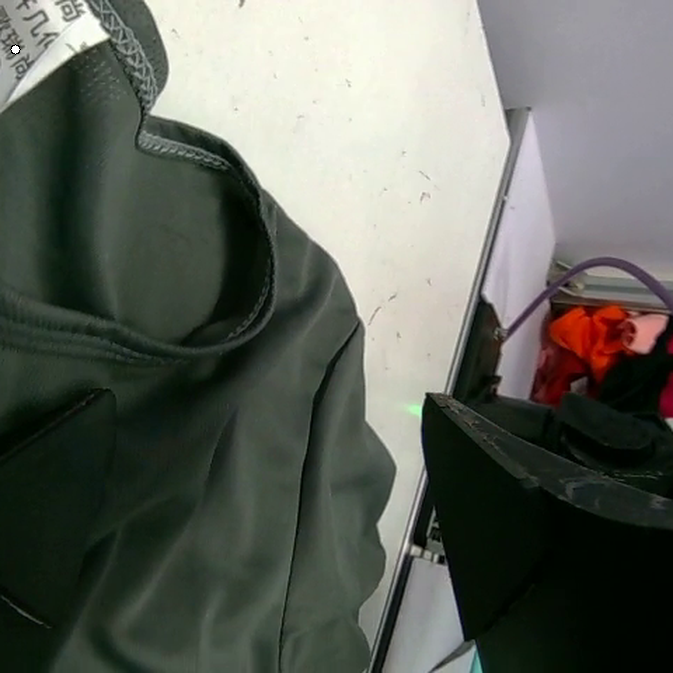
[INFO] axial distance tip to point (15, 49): 34 mm.
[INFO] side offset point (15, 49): Left: 49 mm.
